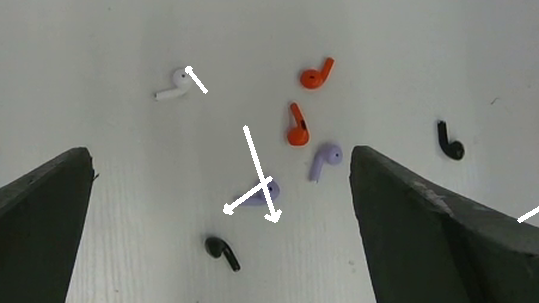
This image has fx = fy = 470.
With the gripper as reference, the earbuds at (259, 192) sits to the right.
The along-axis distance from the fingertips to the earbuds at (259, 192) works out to 8.3 centimetres.
